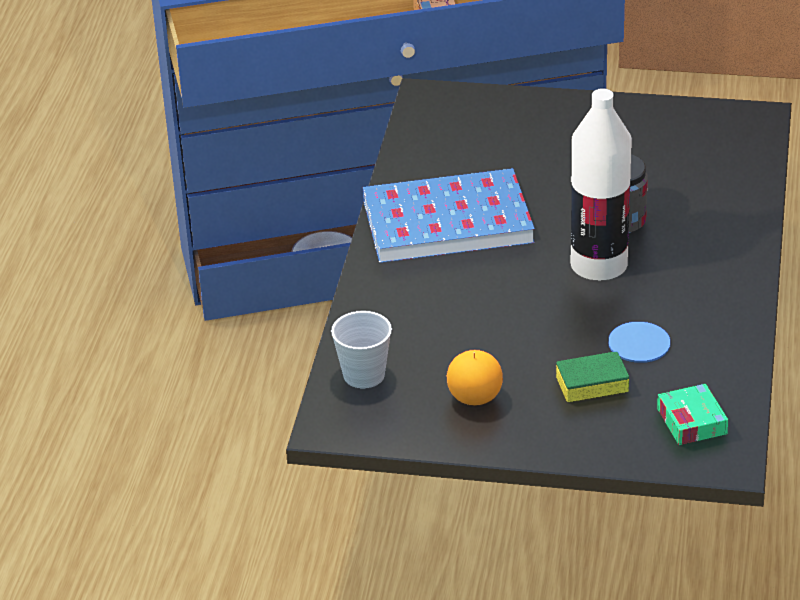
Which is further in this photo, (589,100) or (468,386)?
(589,100)

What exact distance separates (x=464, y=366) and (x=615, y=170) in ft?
1.282

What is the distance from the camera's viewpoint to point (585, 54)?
4725mm

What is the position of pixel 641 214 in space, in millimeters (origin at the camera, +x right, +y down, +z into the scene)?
(379, -134, 3602)

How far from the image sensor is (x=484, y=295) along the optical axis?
3506 millimetres

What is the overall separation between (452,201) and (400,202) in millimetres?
83

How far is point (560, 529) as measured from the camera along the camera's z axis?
170.76 inches

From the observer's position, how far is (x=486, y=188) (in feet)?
12.067

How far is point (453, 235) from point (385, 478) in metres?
0.997

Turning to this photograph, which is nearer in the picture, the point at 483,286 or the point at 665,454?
the point at 665,454

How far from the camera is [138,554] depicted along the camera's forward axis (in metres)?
4.325

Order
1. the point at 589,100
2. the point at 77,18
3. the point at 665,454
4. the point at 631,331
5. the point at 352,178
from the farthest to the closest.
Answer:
the point at 77,18
the point at 352,178
the point at 589,100
the point at 631,331
the point at 665,454

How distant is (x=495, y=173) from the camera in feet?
12.171

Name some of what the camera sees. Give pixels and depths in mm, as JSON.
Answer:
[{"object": "coaster", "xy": [639, 342], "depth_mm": 3398}, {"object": "book", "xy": [447, 215], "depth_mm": 3624}]

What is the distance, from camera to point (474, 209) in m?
3.634

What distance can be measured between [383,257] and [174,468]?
1.098 metres

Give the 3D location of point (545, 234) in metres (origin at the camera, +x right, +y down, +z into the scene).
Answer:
(0.230, -0.103, 3.622)

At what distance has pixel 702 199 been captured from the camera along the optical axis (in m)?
3.680
